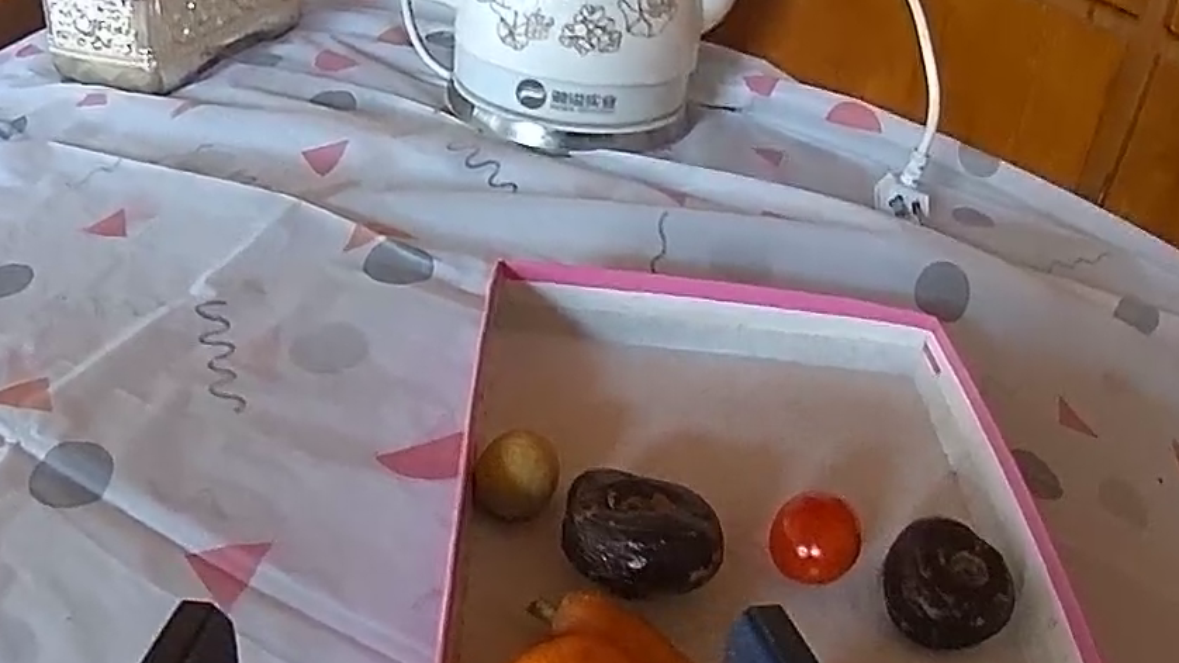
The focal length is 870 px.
Left/right direction to push the patterned cloth seen at (x=3, y=365) to the tomato seen at (x=816, y=531): right.
If the robot picked up the small tan fruit seen at (x=519, y=473), it would carry it to the tomato seen at (x=816, y=531) by moving it to the right in the frame.
Vertical direction of the small tan fruit seen at (x=519, y=473) from the patterned cloth seen at (x=3, y=365) in the frame: down
Sliding the tomato seen at (x=816, y=531) over to the patterned cloth seen at (x=3, y=365) would move it in the image in this vertical direction: up.
